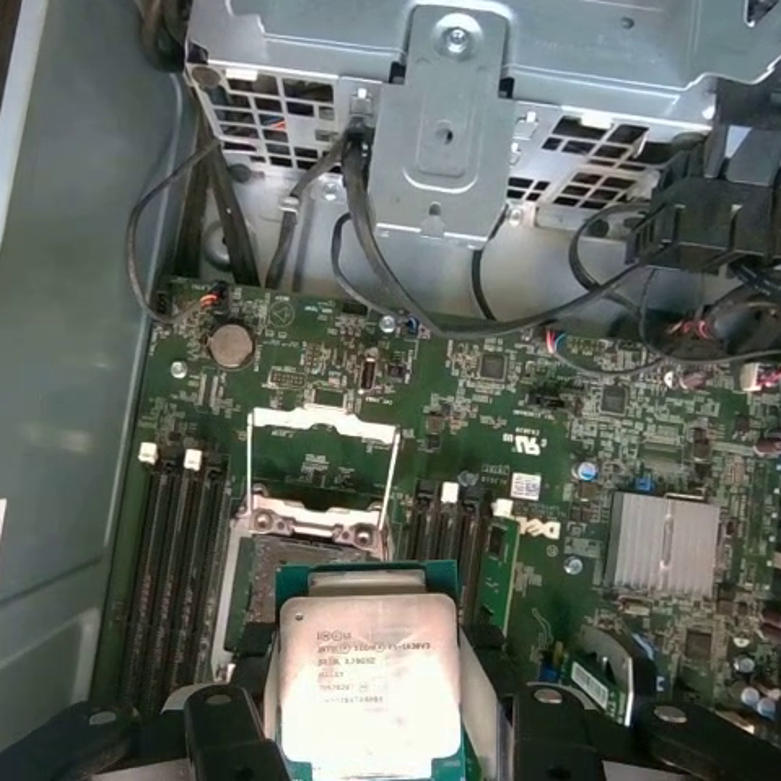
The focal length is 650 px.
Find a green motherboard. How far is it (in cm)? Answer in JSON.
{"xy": [541, 472], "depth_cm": 29.9}
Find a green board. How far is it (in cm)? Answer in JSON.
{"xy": [493, 415], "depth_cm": 30.2}
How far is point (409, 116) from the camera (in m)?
0.229
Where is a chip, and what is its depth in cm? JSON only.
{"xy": [493, 362], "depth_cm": 30.3}
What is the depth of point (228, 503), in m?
0.300
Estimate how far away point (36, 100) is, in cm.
18.7
